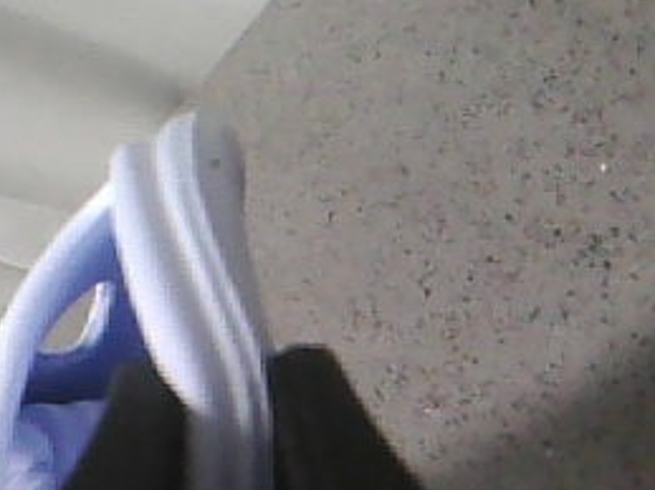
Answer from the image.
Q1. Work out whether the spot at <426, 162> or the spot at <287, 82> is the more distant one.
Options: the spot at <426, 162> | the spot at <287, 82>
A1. the spot at <287, 82>

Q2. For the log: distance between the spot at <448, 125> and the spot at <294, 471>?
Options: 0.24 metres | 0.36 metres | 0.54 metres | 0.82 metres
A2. 0.36 metres

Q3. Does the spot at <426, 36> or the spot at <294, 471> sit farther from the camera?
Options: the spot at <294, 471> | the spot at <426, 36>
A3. the spot at <426, 36>

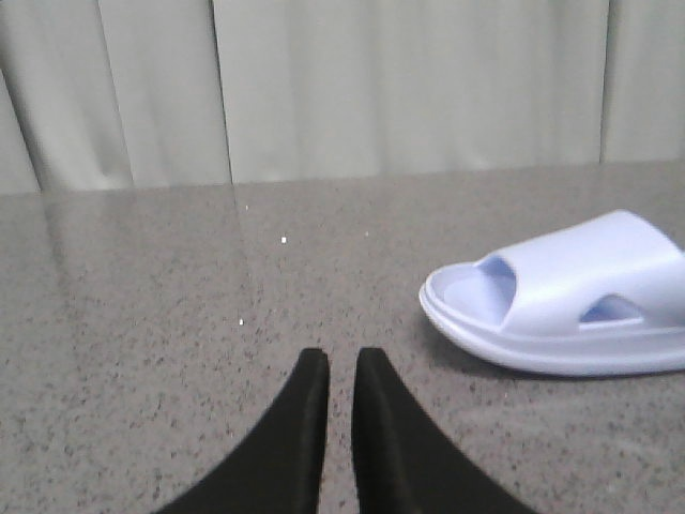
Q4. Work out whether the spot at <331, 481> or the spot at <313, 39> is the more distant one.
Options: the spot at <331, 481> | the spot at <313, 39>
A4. the spot at <313, 39>

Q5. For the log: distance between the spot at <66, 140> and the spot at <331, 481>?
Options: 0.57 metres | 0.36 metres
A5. 0.57 metres

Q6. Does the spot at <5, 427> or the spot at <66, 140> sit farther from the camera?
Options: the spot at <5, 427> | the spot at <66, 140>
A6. the spot at <66, 140>

